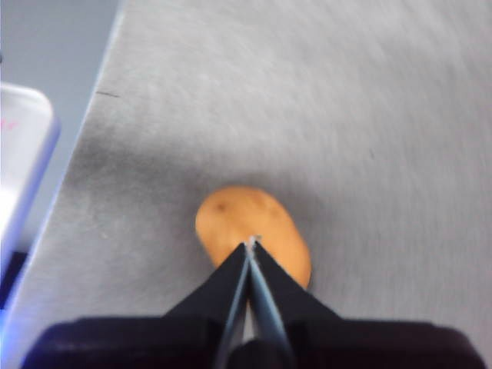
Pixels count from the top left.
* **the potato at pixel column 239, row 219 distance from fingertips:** 8.2 centimeters
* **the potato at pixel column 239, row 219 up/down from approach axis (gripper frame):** down by 2.7 centimeters
